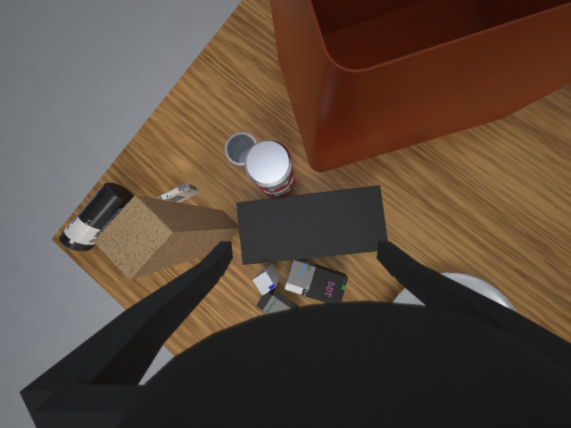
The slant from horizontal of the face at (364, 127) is 90 deg.
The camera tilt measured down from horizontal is 85 deg.
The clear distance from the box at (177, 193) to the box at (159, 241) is 5.7 cm.
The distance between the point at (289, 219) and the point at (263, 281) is 10.6 cm.
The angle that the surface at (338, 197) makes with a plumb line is 90 deg.
